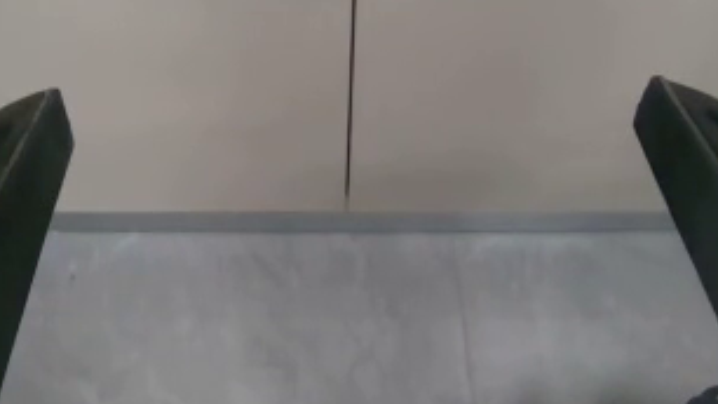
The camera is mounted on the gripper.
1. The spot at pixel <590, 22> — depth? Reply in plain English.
It's roughly 0.563 metres from the lens.
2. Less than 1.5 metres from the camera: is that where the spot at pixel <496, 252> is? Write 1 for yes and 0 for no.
1
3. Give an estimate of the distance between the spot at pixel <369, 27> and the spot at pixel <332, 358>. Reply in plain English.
My estimate is 0.342 metres.
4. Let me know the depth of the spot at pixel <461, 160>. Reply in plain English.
It's 0.684 metres away.
